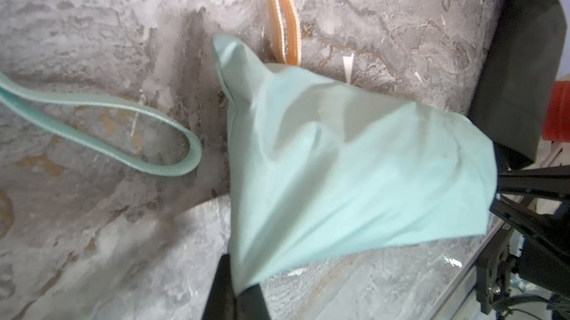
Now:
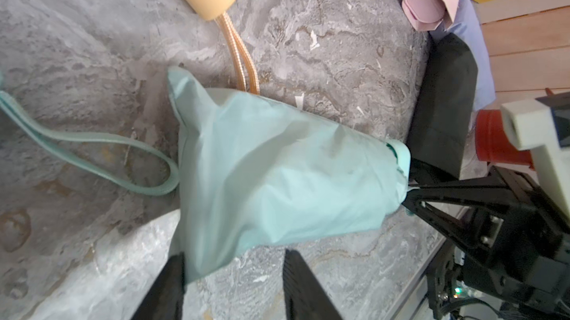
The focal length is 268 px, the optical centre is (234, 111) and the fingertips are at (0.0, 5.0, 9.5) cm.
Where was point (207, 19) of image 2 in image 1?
out of view
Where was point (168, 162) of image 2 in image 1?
[187, 135]
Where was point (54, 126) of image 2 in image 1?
[37, 85]
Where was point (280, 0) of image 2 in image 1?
out of view
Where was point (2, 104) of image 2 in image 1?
out of view
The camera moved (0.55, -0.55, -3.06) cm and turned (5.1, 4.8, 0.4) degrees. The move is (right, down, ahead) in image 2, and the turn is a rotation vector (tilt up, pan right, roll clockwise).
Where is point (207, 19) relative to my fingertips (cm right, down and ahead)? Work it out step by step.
Match in image 1: out of view, so can't triangulate
Estimated depth ≈ 13.1 cm
Right of the camera ≈ -1.3 cm
Down from the camera ≈ -4.2 cm
Offset = (right, down, depth) - fingertips = (-1.3, -4.2, 13.1) - (0.0, 5.0, 9.5) = (-1.3, -9.2, 3.6) cm
Between the fingers? no
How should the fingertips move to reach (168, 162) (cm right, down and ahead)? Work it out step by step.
Match in image 1: (187, 135)
Lens distortion: small
Without the rotation = (187, 135) rotated by (-5.1, -4.8, -0.4) degrees = (163, 160)
Shift in x = 163 - 168 = -5 px, too small to triangulate
Estimated depth ≈ 13.1 cm
Right of the camera ≈ -3.2 cm
Down from the camera ≈ 2.3 cm
Offset = (right, down, depth) - fingertips = (-3.2, 2.3, 13.1) - (0.0, 5.0, 9.5) = (-3.2, -2.7, 3.6) cm
Between the fingers? no
